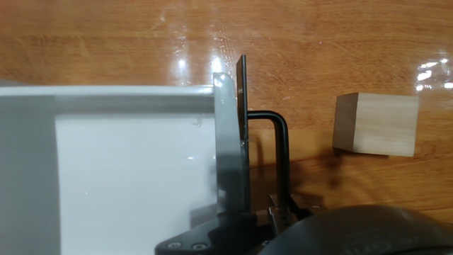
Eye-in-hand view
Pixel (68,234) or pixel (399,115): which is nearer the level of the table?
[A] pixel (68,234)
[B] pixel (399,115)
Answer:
[B]
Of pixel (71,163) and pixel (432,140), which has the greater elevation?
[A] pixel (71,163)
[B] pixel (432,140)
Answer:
[A]
